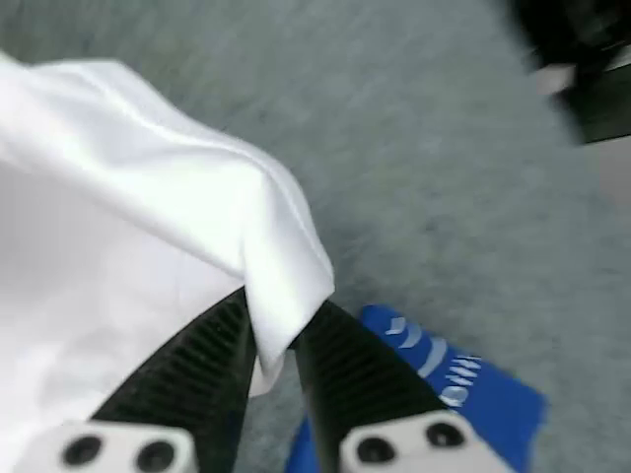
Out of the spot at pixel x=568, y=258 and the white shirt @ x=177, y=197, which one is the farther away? The spot at pixel x=568, y=258
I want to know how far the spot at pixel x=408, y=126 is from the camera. 0.312 m
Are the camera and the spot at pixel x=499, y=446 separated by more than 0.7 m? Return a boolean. False
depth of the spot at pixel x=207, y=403 0.087 m
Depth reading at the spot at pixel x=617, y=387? 0.377 m
